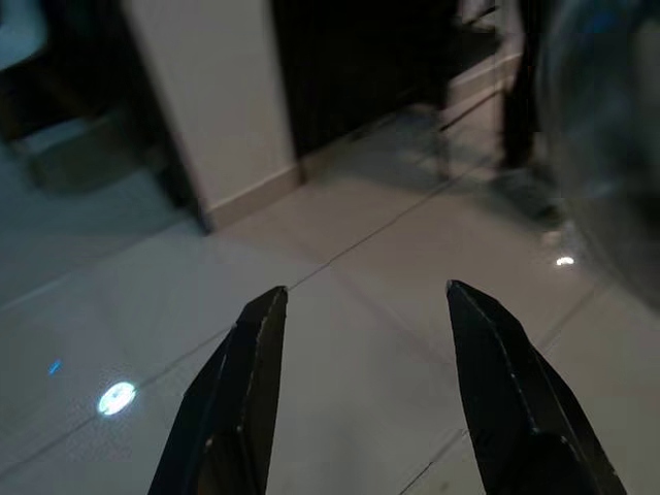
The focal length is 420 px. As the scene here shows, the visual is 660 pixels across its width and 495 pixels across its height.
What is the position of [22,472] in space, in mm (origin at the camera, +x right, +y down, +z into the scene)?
(-617, 453, 837)

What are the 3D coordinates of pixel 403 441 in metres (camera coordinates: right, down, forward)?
(0.137, 0.383, 0.816)

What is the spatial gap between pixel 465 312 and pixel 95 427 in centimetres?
101.2

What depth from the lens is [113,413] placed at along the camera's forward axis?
89.4cm

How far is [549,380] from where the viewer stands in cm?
7.4

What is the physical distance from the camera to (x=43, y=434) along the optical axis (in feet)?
2.887

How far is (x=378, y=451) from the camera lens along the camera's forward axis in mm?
810

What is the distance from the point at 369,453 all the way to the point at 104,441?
540mm

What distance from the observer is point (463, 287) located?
0.321 feet

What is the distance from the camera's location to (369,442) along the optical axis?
82.0 cm

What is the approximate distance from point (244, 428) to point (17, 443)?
1100mm

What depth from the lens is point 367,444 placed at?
0.818 meters

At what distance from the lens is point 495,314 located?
0.087 metres

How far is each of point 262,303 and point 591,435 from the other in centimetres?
7.0

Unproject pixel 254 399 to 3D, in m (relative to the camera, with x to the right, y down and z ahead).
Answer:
(-0.014, 0.027, 0.073)

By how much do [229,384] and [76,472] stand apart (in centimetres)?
99.6

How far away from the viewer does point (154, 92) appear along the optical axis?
0.976 meters
